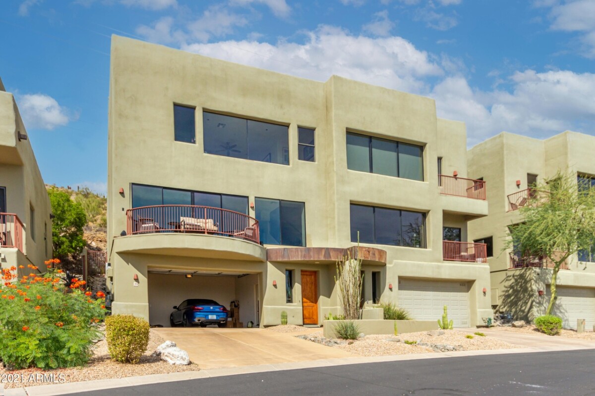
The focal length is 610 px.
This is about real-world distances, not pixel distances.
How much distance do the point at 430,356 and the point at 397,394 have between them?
20.1ft

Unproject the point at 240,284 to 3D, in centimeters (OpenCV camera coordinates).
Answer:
(-255, 387, 2714)

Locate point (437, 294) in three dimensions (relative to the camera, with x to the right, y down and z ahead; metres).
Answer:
(6.48, 4.50, 28.33)

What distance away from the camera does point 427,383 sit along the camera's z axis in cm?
1201

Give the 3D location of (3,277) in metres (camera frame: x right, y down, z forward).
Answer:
(-6.92, 1.87, 14.35)

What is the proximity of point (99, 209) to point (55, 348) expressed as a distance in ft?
142

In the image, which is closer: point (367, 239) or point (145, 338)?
point (145, 338)

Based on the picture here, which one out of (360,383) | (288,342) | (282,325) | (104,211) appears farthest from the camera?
(104,211)

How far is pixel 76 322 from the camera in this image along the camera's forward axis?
13.6 m

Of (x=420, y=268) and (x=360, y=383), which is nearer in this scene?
(x=360, y=383)

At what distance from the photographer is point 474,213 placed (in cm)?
2986

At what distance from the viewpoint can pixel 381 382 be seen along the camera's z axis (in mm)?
12094

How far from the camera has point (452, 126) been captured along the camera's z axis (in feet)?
103

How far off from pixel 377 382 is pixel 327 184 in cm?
1495

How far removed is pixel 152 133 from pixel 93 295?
33.1 ft

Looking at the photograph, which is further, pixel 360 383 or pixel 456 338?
pixel 456 338

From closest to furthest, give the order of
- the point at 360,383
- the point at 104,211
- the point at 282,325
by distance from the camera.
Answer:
the point at 360,383 → the point at 282,325 → the point at 104,211

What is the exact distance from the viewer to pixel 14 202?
19.7 meters

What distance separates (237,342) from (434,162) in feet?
48.1

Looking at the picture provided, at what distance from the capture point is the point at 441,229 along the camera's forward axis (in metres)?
28.6

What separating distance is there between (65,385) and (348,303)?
11.4 meters

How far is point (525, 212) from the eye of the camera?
29531 millimetres

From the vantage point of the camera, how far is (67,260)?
118 feet
